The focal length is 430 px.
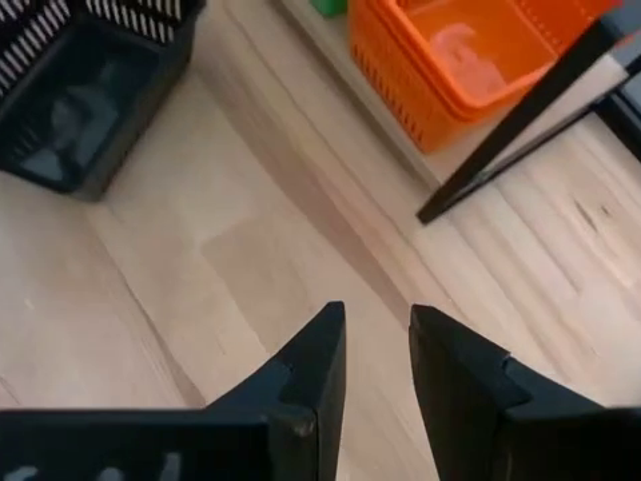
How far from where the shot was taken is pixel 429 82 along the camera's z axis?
21.4 centimetres

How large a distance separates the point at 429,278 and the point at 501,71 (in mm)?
150

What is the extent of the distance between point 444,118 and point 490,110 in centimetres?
2.3

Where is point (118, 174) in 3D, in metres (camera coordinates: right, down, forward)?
(-0.131, -0.043, 0.289)

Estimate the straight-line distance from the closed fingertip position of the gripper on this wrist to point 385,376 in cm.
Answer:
17.5

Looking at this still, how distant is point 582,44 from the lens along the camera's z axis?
146 mm

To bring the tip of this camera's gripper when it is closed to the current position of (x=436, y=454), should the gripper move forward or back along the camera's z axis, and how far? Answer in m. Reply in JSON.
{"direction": "back", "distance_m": 0.022}

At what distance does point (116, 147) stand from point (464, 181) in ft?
0.68

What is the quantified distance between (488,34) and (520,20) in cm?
2.8

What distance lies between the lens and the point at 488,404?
2.47 inches

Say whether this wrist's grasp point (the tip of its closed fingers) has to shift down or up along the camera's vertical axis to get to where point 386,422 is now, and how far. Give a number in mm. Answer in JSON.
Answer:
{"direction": "down", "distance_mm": 91}

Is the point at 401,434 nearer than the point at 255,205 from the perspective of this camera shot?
Yes

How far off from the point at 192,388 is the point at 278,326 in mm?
60

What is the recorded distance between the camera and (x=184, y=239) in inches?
11.05

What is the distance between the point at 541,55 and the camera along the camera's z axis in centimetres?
29.0

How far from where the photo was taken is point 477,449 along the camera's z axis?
67 millimetres

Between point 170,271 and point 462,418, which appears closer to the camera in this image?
point 462,418

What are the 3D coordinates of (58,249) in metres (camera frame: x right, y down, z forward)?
(-0.158, 0.005, 0.268)

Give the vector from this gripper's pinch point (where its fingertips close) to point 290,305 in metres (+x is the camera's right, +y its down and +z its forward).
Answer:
(-0.035, 0.021, 0.167)

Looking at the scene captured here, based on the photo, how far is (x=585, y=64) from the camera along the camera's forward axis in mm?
150

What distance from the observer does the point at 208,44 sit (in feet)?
1.09

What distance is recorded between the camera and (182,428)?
0.114ft

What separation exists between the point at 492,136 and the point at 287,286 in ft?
0.49

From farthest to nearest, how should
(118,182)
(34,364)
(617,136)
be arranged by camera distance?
(617,136) > (118,182) > (34,364)

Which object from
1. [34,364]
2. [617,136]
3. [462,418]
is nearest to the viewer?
[462,418]

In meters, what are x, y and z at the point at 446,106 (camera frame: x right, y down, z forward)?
(0.063, -0.067, 0.213)

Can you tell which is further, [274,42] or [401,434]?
[274,42]
